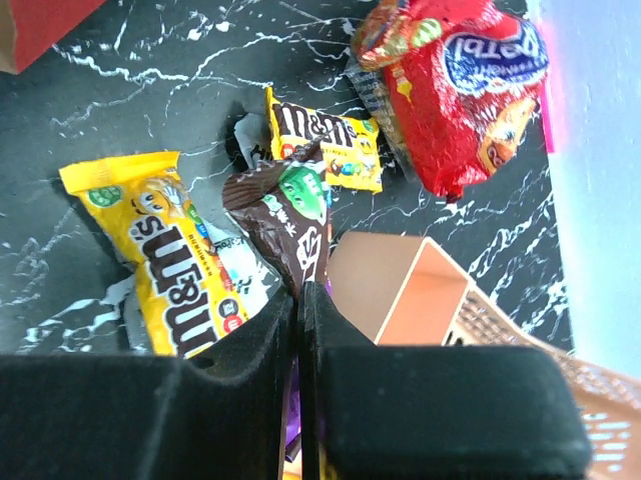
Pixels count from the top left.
dist the surface at (497,24) to the surface at (614,188) (cm)? Roughly is fine.
=> about 38 cm
which of the brown candy packet @ (291,214) and the yellow packet @ (181,251) does the camera see from farther away
=> the yellow packet
If I'm looking through this camera, how far away is the surface at (614,188) (cm)? Roughly is fine.
=> about 50 cm
For this image, determine the depth of the surface at (59,182). Answer in cm. Roughly is fine.
=> about 22 cm
How far from the camera would you say the surface at (497,24) is (cm)? Roughly is fine.
=> about 24 cm
So which is further, the surface at (134,153) or the surface at (135,216)?
=> the surface at (134,153)
